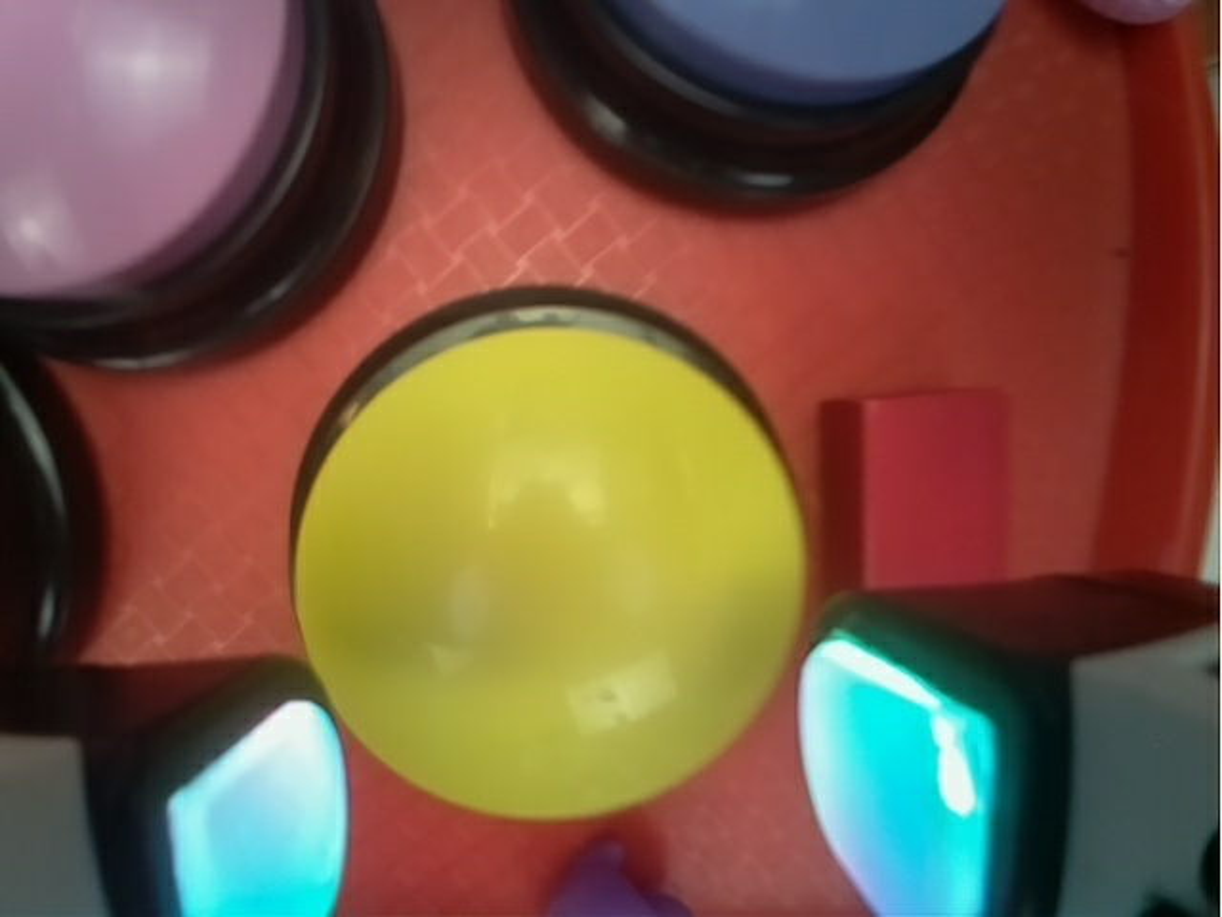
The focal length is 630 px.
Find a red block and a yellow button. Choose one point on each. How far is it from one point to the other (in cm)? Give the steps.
Red block: at (930, 488), depth ~ 10.8 cm
Yellow button: at (550, 570), depth ~ 8.2 cm
Difference across the image ~ 6.6 cm
Depth difference = 10.8 - 8.2 = 2.6 cm
Straight-line distance = sqrt(difference across the image**2 + depth difference**2) = sqrt(6.6**2 + 2.6**2) = 7.1 cm
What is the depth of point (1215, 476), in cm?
11.7
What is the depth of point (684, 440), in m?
0.084
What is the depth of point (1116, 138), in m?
0.121
